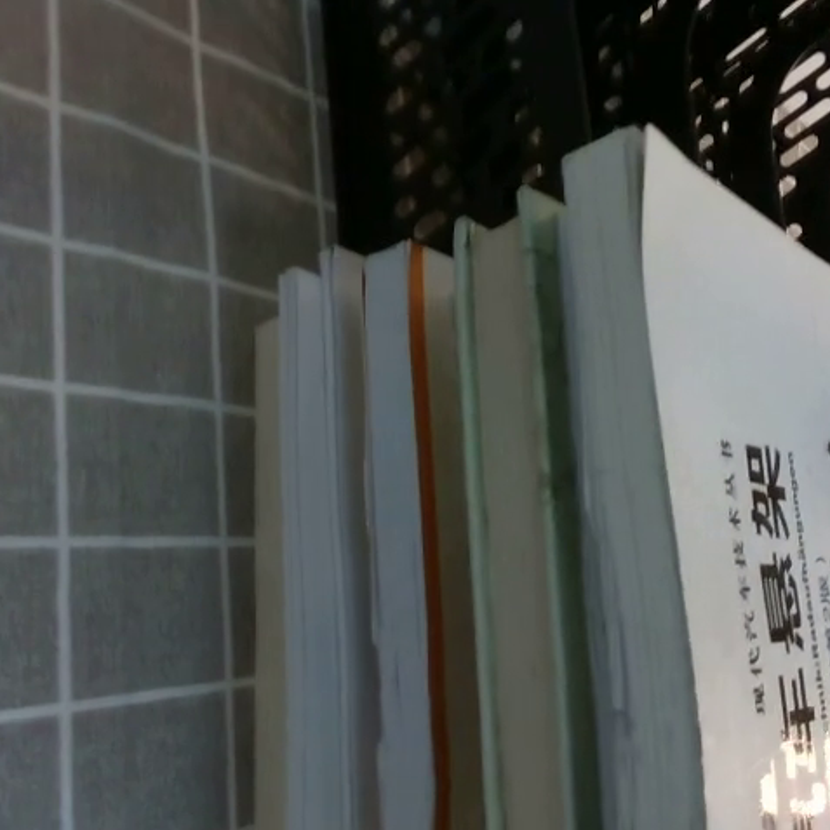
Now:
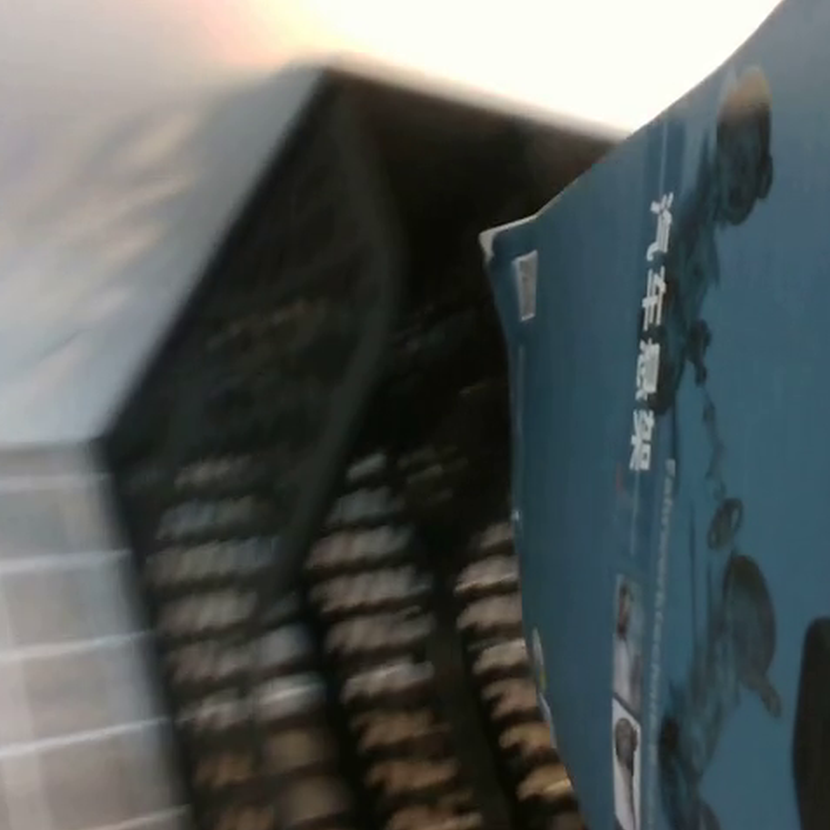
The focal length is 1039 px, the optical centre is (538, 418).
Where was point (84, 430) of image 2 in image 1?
out of view
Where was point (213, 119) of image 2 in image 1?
out of view
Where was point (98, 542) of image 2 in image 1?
out of view
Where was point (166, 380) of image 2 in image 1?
out of view
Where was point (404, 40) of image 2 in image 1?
out of view
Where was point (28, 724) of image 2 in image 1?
out of view
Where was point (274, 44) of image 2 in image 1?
out of view
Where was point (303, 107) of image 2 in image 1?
out of view
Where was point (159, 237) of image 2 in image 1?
out of view
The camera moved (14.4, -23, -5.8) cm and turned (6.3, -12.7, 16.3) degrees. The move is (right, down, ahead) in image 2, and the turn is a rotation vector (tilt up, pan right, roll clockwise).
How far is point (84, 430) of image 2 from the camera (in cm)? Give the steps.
Same point in image 1: out of view, so can't triangulate
Depth: about 50.8 cm
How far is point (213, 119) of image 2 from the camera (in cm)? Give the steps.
Same point in image 1: out of view, so can't triangulate
Depth: about 36.2 cm
